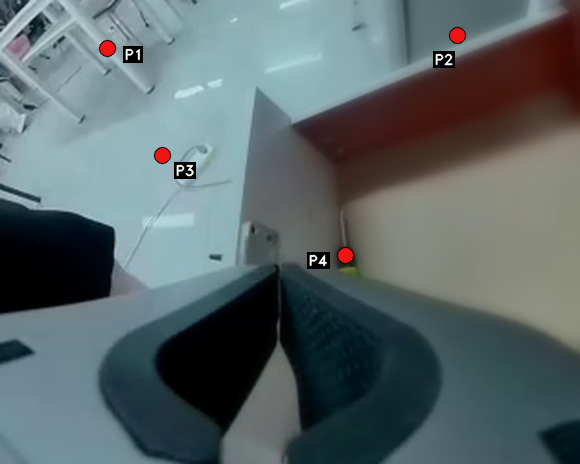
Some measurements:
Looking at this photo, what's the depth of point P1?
108.1 cm.
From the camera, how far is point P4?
30.0 cm.
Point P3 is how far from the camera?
117.9 cm.
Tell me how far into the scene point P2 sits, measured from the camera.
51.3 cm.
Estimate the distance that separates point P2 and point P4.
65.1 cm.
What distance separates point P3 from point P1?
70.5 cm.
